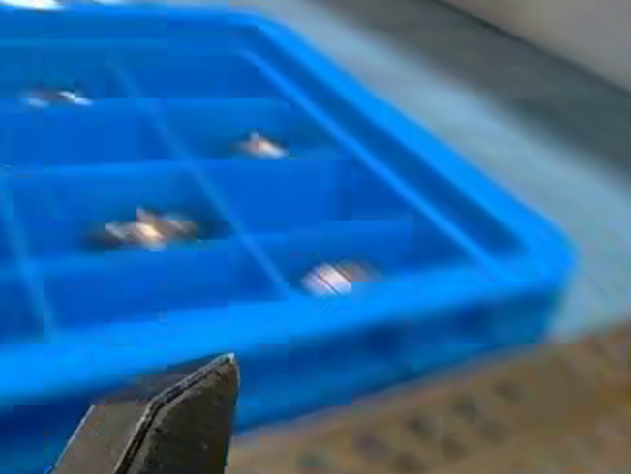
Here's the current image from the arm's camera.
Input: Camera distance of pixel (564,444)?
Output: about 21.0 cm
Input: Depth estimate for pixel (27,87), please.
Output: about 31.3 cm
Input: When you look at this picture and think about how far things are from the camera, which would you say is nearer, pixel (597,213) or pixel (117,119)?
Output: pixel (117,119)
Input: How far does pixel (163,141) sit from pixel (597,213)?
Output: about 20.4 cm
Input: what's the gap in depth from pixel (547,425) to pixel (163,141)
Output: about 7.2 cm
Input: Could you estimate how far pixel (549,306) is from the camera?
Output: about 20.9 cm
Input: How far are pixel (564,444) and pixel (117,119) from each other?
Output: about 18.7 cm
